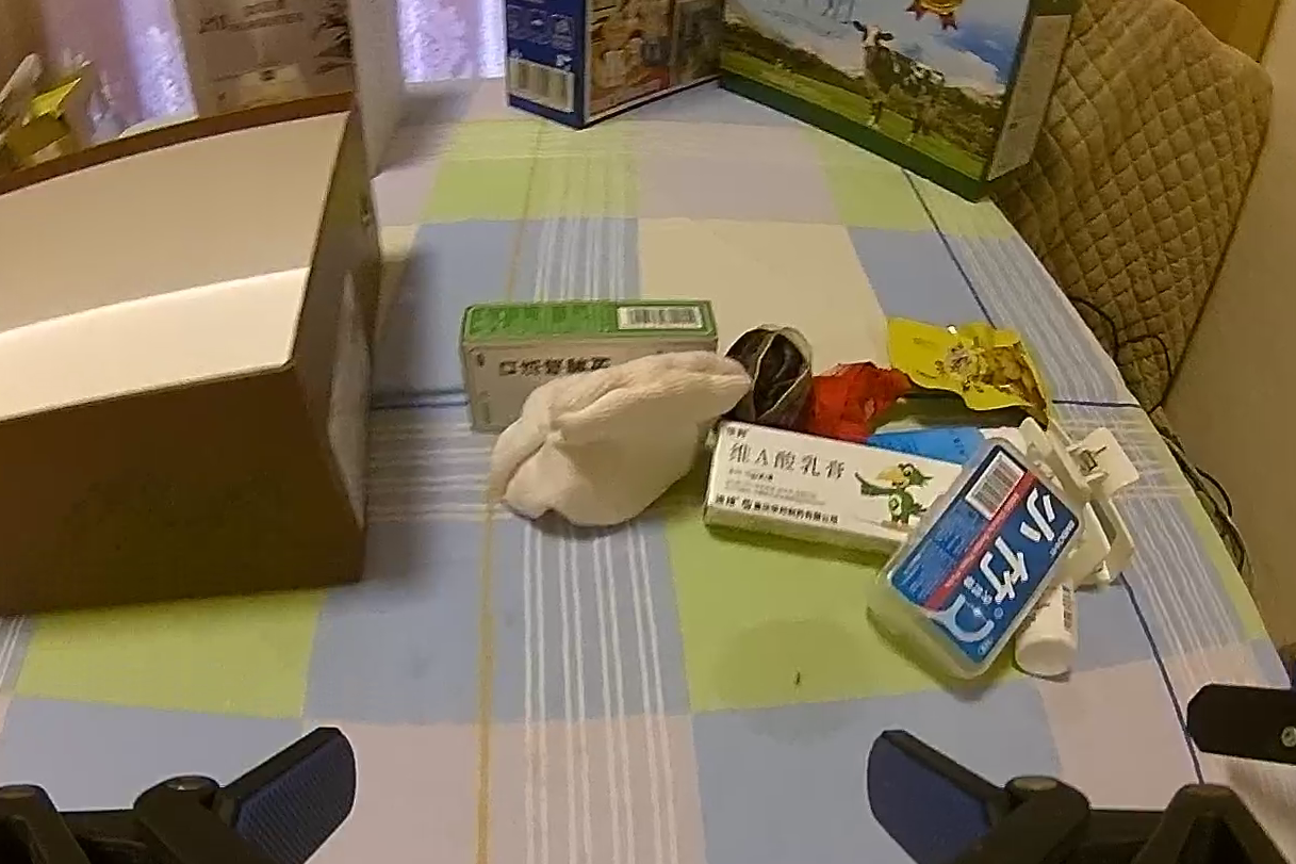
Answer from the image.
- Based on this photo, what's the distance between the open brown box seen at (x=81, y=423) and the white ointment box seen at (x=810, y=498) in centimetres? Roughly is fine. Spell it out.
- Twenty-seven centimetres
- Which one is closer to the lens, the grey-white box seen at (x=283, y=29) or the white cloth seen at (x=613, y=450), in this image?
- The white cloth
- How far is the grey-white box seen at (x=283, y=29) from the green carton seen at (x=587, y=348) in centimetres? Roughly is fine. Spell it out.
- Thirty-four centimetres
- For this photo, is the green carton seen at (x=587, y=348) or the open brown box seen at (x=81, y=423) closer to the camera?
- The open brown box
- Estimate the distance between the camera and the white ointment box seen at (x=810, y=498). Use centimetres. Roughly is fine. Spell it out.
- Thirty-one centimetres
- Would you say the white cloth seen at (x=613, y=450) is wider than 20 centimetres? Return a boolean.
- False
